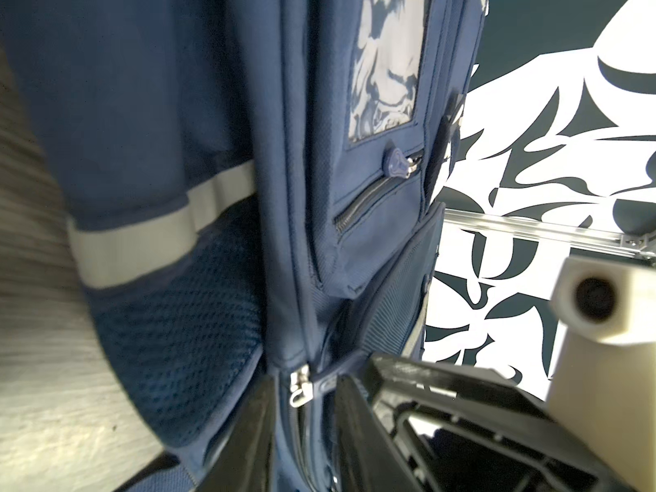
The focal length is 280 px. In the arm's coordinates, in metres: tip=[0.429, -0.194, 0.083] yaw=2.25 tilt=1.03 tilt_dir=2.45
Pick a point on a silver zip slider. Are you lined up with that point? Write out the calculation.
Silver zip slider: pixel (300, 386)
Going straight down, the gripper lands at: (250, 367)
Error right in the image ≈ 0.014 m
Error up in the image ≈ -0.013 m
Image right, in the arm's axes = (cos(yaw), sin(yaw)) = (cos(2.25), sin(2.25)) = (-0.628, 0.778)
Image up, in the arm's axes = (-sin(yaw), cos(yaw)) = (-0.778, -0.628)
Move = error right * image right + error up * image up = 0.014 * (-0.628, 0.778) + (-0.013) * (-0.778, -0.628) = (0.001, 0.019) m
Target = tip + move = (0.429, -0.194) + (0.001, 0.019) = (0.430, -0.175) m
Length of the move = sqrt(0.001^2 + 0.019^2) = 0.019 m
Lined up (within 0.02 m)? 0.019 < 0.02, so yes
